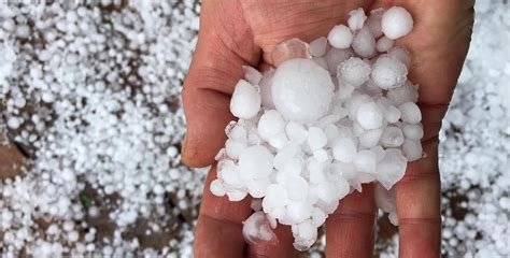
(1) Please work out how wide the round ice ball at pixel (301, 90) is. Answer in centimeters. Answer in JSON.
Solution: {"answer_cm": 2.3}
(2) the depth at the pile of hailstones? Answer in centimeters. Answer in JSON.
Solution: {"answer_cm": 36.9}
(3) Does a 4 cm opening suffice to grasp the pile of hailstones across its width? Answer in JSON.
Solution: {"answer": false}
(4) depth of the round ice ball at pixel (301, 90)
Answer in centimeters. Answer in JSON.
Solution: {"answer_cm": 36.7}
